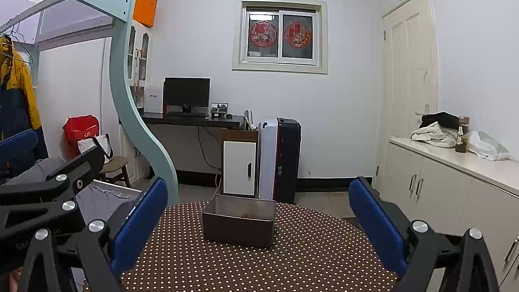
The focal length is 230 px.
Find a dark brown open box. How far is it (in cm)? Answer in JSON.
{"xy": [238, 224], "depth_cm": 39.9}
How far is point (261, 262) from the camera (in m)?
0.350
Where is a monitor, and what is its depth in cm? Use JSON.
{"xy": [186, 94], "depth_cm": 229.4}
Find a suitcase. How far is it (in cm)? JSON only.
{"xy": [280, 160], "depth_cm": 188.3}
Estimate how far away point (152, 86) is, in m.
2.341
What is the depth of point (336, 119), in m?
2.377
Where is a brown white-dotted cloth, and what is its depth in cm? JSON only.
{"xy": [250, 289], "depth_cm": 27.9}
